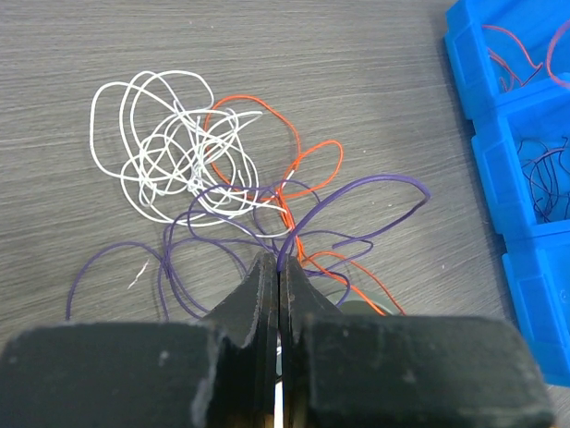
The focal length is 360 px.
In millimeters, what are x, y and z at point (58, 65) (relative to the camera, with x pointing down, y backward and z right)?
(-120, -291, -183)

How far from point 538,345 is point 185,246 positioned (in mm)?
382

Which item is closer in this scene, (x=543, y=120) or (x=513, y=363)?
(x=513, y=363)

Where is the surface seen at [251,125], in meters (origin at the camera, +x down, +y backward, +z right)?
(-0.084, -0.347, -0.032)

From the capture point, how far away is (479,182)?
1.485 ft

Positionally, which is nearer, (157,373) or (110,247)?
(157,373)

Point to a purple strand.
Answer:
(395, 177)

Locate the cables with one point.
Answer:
[231, 202]

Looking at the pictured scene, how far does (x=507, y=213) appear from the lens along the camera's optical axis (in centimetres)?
40.9

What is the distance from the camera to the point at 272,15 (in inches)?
15.35

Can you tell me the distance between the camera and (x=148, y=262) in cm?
28.1

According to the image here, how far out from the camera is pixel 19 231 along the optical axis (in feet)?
0.829

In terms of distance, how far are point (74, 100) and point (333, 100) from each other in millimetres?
246

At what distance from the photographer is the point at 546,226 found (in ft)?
1.228

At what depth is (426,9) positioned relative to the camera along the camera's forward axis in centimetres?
49.8

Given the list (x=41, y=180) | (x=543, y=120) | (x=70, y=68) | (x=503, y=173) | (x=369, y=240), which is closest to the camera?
(x=41, y=180)

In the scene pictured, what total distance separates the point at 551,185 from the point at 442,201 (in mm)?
213

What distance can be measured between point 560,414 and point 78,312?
510mm

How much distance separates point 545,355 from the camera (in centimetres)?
37.6
